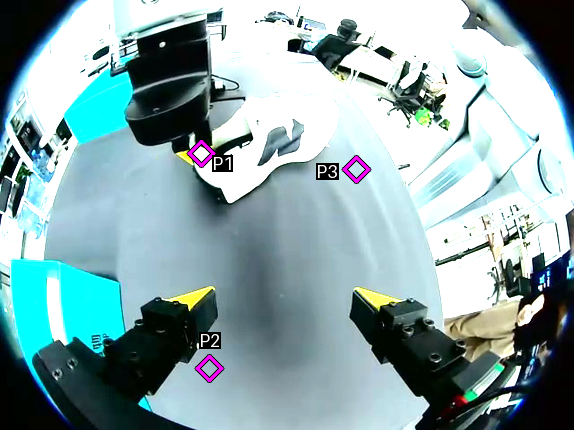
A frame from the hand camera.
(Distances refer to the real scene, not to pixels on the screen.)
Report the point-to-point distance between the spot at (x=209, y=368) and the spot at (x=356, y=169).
Roughly 48.1 cm
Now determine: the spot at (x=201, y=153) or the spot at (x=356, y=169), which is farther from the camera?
The spot at (x=356, y=169)
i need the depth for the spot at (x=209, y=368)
Roughly 19.6 cm
